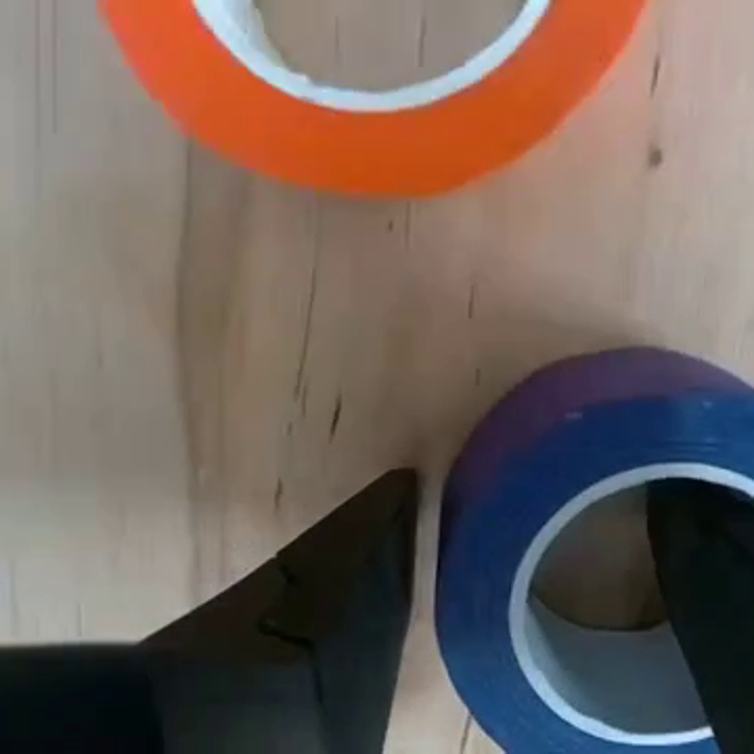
[request] in this photo, which way does the orange tape roll at (411, 139) have to slide to end up at the blue tape roll at (625, 417): right or left?
[reply] right
[request] Image question: is the blue tape roll at (625, 417) up or down from the orange tape roll at (411, 139)?
[reply] down
